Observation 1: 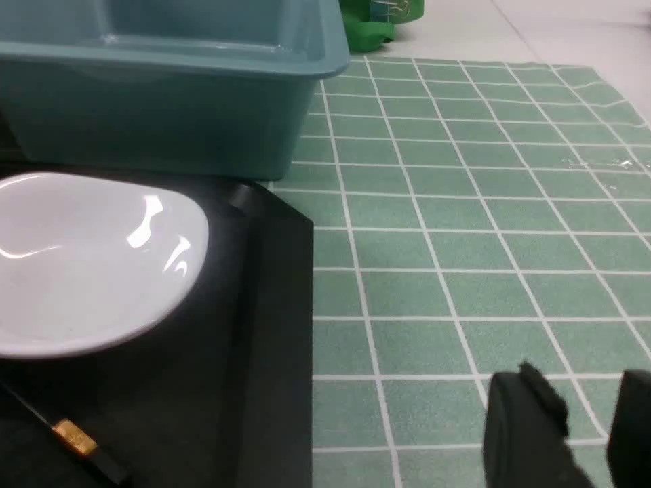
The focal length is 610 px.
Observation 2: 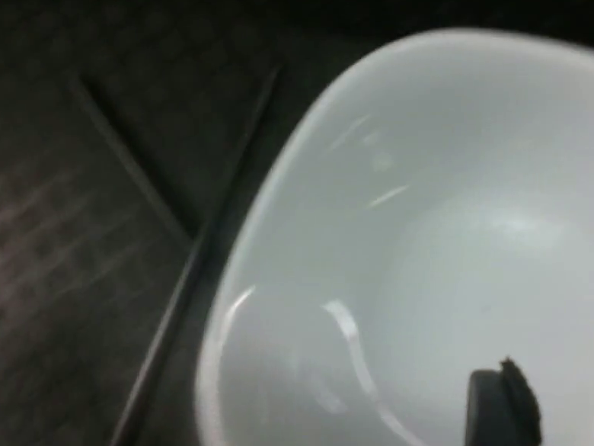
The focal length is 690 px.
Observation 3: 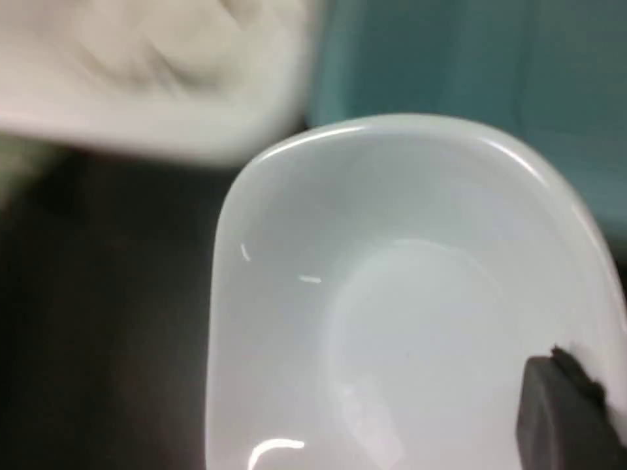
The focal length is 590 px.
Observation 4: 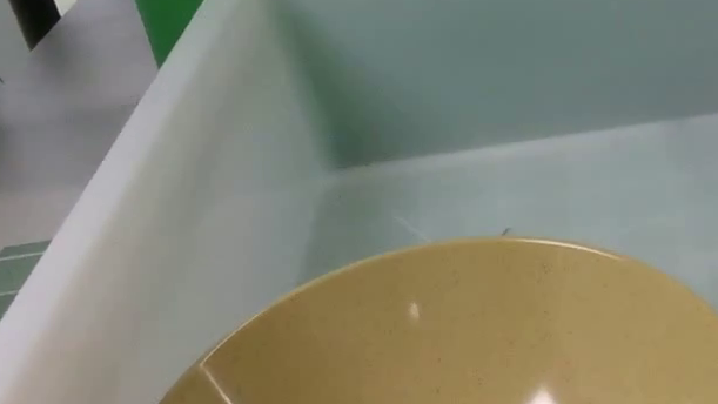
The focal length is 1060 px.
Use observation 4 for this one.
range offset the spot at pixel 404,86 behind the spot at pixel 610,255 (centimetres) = 22
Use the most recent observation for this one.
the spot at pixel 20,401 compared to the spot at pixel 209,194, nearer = spot at pixel 20,401
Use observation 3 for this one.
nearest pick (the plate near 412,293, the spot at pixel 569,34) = plate near 412,293
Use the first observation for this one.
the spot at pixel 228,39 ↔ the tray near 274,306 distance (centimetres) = 39
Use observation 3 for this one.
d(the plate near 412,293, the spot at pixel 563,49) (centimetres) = 20
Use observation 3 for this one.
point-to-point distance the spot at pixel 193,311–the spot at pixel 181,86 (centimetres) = 12
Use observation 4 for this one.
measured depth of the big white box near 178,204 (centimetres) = 46
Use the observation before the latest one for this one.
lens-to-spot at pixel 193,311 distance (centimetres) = 31
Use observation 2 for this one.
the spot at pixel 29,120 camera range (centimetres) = 23
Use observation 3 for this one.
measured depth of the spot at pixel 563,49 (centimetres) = 28
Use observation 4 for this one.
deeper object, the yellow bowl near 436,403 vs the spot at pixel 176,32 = spot at pixel 176,32
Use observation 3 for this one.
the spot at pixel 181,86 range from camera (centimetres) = 33
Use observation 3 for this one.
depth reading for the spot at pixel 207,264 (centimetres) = 32
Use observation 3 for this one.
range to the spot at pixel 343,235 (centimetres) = 15
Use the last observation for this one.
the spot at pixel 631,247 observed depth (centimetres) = 55
